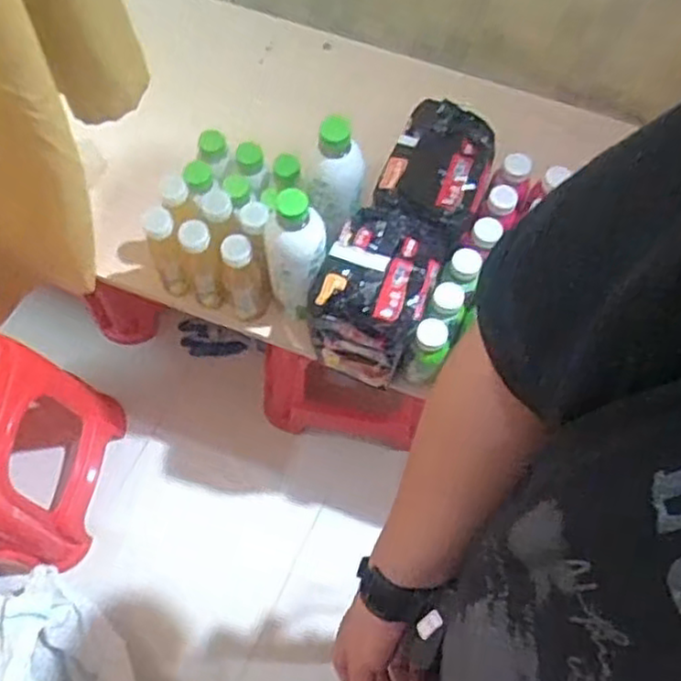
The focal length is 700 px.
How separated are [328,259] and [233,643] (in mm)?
789

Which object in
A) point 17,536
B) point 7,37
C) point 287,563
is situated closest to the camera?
point 7,37

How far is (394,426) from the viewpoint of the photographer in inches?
53.29

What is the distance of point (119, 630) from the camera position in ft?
4.086

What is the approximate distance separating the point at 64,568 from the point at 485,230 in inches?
39.58

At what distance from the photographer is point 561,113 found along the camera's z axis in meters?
1.344

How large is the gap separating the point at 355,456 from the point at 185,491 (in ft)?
1.248

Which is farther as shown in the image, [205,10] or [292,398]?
[292,398]

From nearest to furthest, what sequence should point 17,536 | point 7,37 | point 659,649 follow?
point 659,649
point 7,37
point 17,536

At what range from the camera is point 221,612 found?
4.254 ft

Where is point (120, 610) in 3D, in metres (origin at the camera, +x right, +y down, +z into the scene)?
(-0.420, 0.516, 1.264)

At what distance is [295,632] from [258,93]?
3.346ft

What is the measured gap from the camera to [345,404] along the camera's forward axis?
4.384 feet

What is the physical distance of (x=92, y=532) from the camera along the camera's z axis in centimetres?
133.3

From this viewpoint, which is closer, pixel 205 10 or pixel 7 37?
pixel 7 37

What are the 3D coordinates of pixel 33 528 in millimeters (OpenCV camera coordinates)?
(-557, 344, 1213)

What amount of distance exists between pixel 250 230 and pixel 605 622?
748mm

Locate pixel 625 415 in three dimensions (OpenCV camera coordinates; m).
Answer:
(0.117, 0.032, 0.290)

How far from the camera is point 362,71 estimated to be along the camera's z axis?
1.348 metres

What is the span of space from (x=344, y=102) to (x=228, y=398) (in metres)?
0.681

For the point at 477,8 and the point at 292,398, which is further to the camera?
the point at 292,398

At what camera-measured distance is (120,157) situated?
120.1 centimetres

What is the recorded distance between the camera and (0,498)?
1.107 metres
